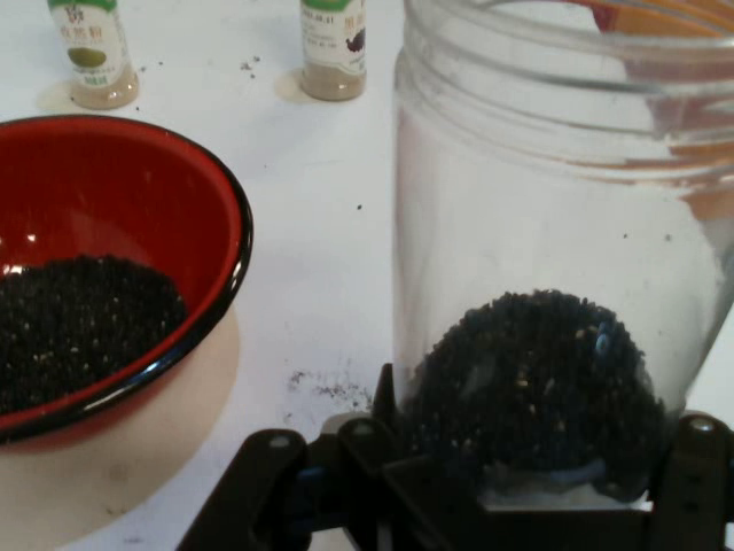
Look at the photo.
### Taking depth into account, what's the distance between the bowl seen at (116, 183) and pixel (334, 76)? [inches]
6.2 in

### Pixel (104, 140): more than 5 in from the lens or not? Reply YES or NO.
YES

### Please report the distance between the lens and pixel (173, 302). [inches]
11.4 in

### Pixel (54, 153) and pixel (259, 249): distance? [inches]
3.7 in

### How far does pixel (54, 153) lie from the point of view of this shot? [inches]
11.4 in

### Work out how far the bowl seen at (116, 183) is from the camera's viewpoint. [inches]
11.5 in

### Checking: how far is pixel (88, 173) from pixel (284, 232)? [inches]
3.5 in

